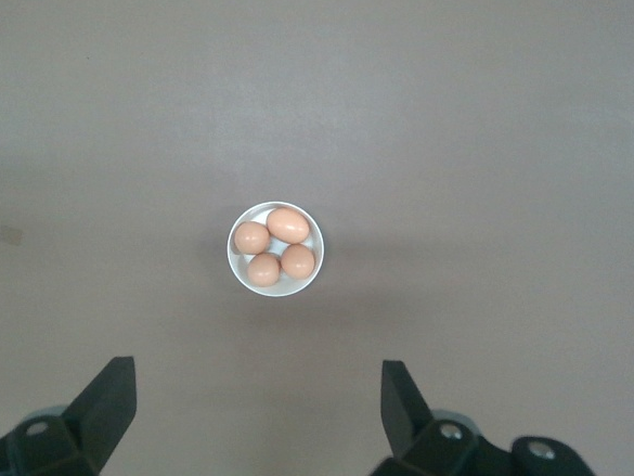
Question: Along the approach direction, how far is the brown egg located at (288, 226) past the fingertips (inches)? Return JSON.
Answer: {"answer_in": 14.1}

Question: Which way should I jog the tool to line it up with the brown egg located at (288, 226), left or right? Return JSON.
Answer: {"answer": "right"}

